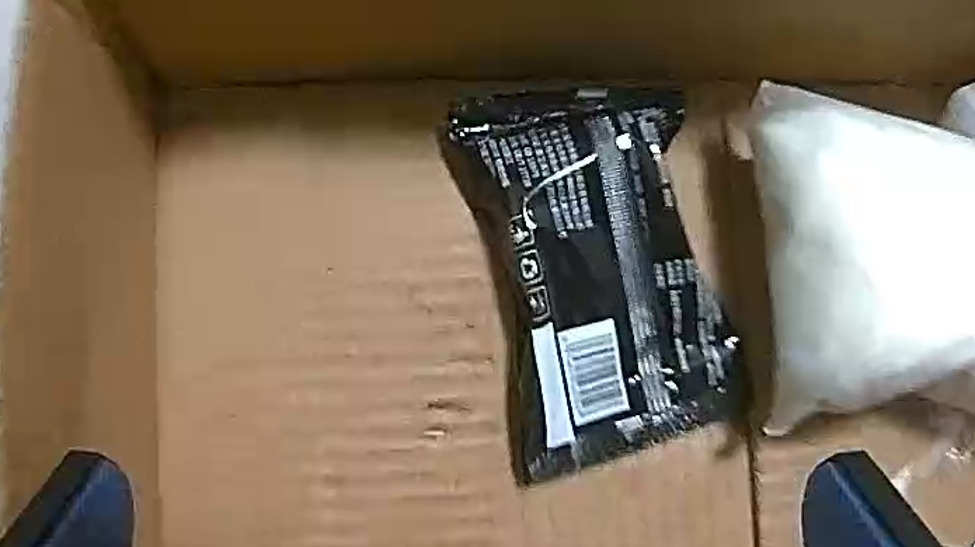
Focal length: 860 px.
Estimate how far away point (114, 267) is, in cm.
24.9
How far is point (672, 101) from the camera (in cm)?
29.7
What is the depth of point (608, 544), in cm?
27.2
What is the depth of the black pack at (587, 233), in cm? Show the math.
Actual size: about 12.1 cm
Opposite edges: (556, 93), (635, 447)
Size in pixels = sqrt((635 - 556)^2 + (447 - 93)^2) = 363 px
Depth = focal length * actual size / size in pixels = 860 * 12.1 / 363 = 28.7 cm
